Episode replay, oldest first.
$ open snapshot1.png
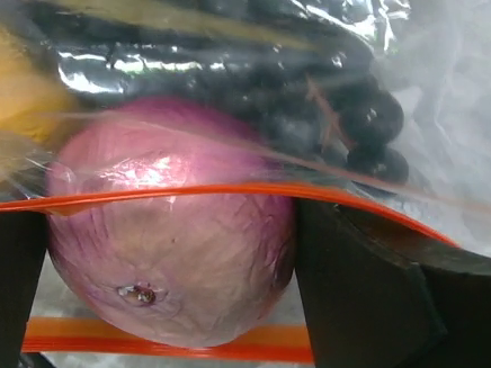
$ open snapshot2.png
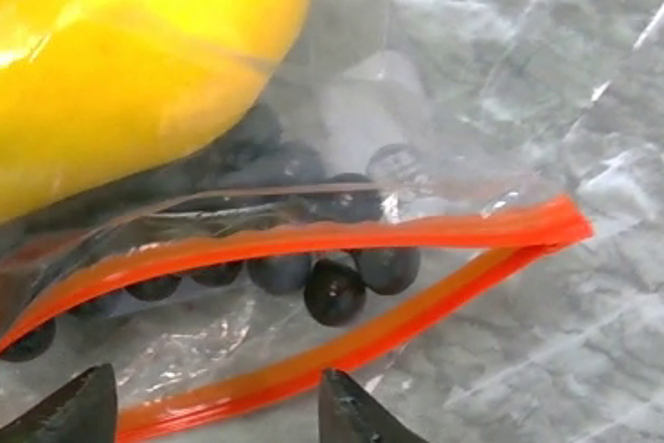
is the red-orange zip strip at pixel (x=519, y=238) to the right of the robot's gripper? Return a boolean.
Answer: true
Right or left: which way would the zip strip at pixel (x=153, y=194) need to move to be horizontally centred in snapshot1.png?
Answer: right
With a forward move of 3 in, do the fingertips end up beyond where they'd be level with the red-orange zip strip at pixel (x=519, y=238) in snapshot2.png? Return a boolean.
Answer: true
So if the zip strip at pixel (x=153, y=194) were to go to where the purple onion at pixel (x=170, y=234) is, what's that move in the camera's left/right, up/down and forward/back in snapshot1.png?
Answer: 0.1 in to the right, 0.4 in down and 0.1 in forward
